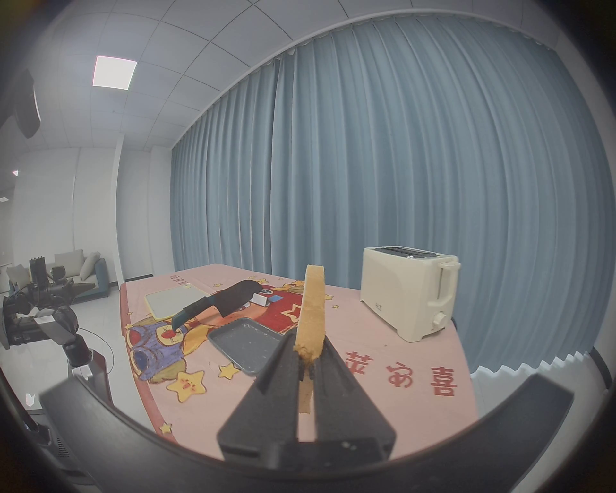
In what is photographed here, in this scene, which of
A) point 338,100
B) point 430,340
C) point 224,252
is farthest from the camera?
point 224,252

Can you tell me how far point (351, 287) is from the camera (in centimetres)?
106.9

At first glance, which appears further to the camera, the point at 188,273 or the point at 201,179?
the point at 201,179

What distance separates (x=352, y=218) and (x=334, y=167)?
36.0 centimetres

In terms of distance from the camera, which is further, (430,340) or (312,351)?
(430,340)

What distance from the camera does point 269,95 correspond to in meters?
1.21

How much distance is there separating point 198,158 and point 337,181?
223.8 centimetres

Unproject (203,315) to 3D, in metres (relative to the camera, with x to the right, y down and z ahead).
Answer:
(-0.279, 0.184, 0.379)

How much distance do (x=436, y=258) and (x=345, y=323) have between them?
23.9 centimetres

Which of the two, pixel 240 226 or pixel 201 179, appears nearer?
pixel 240 226

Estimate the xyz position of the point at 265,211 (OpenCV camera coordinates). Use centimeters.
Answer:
(-35.0, -28.5, 134.3)

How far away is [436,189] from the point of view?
76.2cm

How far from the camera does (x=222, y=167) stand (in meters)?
1.67

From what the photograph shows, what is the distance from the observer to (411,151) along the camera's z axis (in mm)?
770

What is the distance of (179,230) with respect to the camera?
260.4 cm

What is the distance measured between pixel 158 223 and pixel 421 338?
4.24 m

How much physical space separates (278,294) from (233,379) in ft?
1.12

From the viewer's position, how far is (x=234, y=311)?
0.41 m

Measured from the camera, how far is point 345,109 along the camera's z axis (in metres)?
0.92

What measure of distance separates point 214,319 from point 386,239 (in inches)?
36.24

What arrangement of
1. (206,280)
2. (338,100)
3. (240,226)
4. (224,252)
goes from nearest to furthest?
(206,280) → (338,100) → (240,226) → (224,252)

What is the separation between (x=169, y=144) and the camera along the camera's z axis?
2.57 metres

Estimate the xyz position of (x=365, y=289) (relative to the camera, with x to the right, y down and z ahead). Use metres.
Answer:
(0.159, 0.120, 0.442)
